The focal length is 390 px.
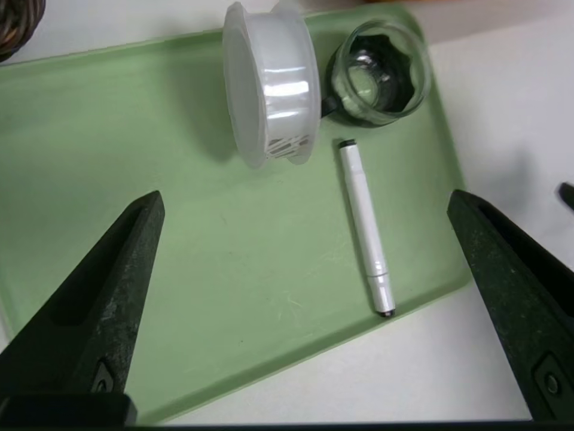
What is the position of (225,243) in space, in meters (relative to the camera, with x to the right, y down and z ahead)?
(-0.050, 0.022, 0.308)

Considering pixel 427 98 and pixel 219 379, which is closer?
pixel 219 379

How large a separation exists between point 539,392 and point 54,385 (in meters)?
0.095

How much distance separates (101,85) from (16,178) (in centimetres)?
9.0

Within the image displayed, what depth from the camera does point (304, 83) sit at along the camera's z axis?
0.225 m

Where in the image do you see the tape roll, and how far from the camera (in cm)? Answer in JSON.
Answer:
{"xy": [269, 84], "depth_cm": 21.7}

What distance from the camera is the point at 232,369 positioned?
0.306 meters

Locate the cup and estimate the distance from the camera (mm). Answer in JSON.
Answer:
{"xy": [378, 81], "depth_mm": 340}

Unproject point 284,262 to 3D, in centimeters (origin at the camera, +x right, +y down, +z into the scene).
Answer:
(-0.2, 3.9, 32.2)

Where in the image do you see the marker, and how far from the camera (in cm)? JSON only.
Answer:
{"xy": [366, 227], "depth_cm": 33.2}

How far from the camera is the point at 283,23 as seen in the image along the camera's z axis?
0.745ft

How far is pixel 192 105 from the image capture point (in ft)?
0.995

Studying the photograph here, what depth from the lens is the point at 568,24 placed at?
1.434 ft

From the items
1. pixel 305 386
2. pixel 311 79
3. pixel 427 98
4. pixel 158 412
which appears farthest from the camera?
pixel 427 98

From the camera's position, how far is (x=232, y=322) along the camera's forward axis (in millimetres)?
308

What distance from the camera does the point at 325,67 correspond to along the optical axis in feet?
1.112

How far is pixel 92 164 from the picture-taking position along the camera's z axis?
0.280m

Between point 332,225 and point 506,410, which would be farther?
point 506,410

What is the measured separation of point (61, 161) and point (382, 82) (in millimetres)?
268

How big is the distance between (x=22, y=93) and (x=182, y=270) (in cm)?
17.0
